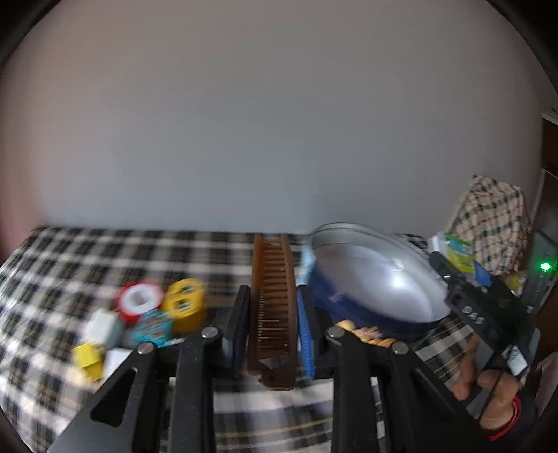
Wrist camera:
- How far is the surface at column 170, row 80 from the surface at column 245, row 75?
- 131mm.
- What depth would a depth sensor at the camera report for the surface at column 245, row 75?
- 286mm.
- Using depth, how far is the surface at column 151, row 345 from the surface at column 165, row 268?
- 261mm.
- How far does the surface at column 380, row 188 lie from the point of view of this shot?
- 447mm.
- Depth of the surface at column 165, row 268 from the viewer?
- 301mm.
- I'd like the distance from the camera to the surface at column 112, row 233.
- 339mm.
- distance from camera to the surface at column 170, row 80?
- 258mm.
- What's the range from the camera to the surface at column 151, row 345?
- 68mm.
